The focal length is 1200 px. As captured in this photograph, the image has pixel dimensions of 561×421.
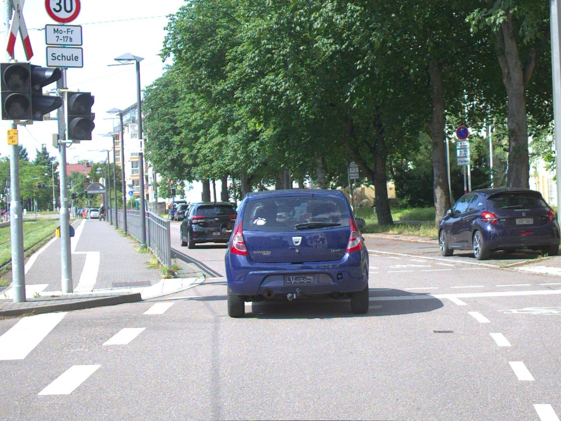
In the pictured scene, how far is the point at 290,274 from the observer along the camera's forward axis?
44.6 ft

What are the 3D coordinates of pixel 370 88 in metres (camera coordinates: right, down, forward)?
(3.07, -4.16, 41.11)

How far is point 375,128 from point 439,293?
3147cm

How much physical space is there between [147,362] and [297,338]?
2.08 meters

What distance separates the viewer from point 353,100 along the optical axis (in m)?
44.8

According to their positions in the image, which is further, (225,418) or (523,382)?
(523,382)

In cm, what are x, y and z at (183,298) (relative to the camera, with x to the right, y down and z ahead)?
(-141, 126, 1745)

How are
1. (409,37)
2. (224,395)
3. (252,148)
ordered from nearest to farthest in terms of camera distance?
(224,395) → (409,37) → (252,148)

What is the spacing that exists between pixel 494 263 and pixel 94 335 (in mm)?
12064

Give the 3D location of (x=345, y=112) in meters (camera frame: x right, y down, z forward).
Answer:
(2.58, -3.85, 47.71)

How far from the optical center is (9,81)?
50.7 feet

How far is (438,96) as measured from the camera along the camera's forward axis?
133ft

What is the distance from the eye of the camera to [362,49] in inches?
1452

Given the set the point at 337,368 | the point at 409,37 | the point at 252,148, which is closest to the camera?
the point at 337,368

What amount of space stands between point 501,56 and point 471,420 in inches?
1295

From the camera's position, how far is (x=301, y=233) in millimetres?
13738

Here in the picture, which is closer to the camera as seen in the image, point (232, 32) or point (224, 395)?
point (224, 395)

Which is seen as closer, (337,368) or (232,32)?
(337,368)

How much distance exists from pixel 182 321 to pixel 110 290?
5108mm

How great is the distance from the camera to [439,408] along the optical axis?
8.41 metres

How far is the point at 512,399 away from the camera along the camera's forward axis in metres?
8.75

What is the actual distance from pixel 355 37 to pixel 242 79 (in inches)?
274

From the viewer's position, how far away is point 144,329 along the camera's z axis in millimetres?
13447
